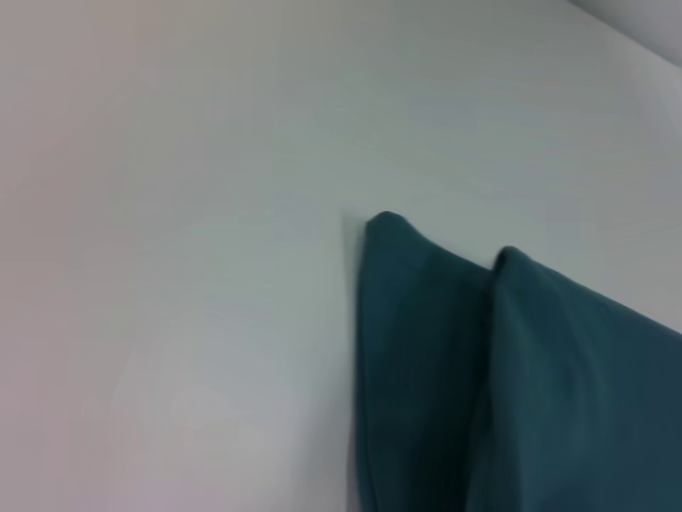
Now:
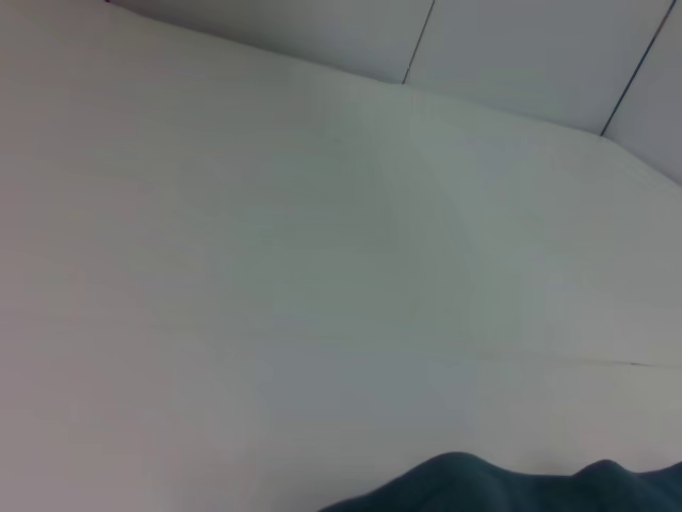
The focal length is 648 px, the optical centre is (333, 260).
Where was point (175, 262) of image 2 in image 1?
[578, 198]
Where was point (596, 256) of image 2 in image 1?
out of view
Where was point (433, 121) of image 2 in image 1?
out of view
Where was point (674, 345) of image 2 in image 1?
out of view
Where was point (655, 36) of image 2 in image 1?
out of view
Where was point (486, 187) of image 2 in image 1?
out of view
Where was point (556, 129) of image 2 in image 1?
out of view
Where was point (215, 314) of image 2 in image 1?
[611, 246]
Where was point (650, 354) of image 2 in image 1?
out of view
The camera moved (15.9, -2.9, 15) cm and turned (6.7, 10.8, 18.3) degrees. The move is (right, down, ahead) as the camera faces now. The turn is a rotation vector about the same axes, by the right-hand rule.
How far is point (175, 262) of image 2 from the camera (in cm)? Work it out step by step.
Same point in image 1: (578, 198)
Lens distortion: small
Without the rotation = (578, 198) rotated by (-6.7, -10.8, -18.3) degrees = (428, 223)
Parallax in x = 428 - 175 = 253 px
Pixels from centre = 428 - 333 = 95 px
Depth = (focal length · move right - pixels from centre · move ahead) / parallax = (648 · 15.9 - 95 · 15) / 253 = (10303.2 - 1425) / 253 = 8878.2 / 253 = 35.1 cm
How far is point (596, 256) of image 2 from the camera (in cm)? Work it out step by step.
Same point in image 1: out of view, so can't triangulate
Depth by eye ≈ 58.1 cm
